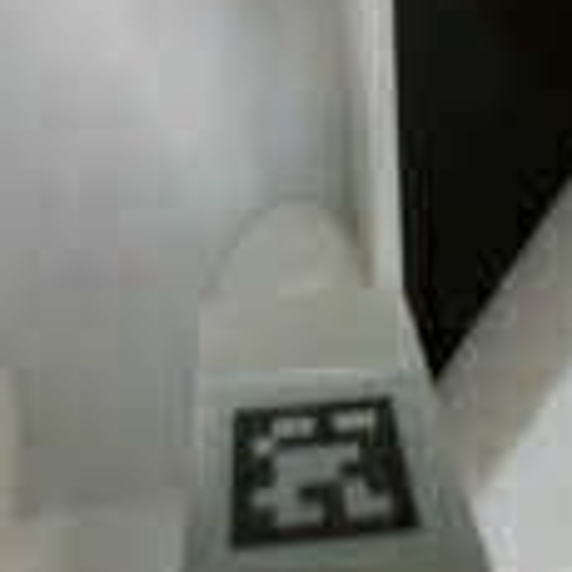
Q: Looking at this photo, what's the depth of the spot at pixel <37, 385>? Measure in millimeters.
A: about 153 mm
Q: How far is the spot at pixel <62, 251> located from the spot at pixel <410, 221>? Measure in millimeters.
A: about 65 mm
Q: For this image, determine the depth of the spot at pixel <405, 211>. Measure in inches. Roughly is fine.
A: about 6 in
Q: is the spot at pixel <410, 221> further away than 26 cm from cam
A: nope
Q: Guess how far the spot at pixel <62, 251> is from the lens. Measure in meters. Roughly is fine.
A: about 0.15 m
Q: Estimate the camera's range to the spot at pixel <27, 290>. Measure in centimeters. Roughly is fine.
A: about 15 cm
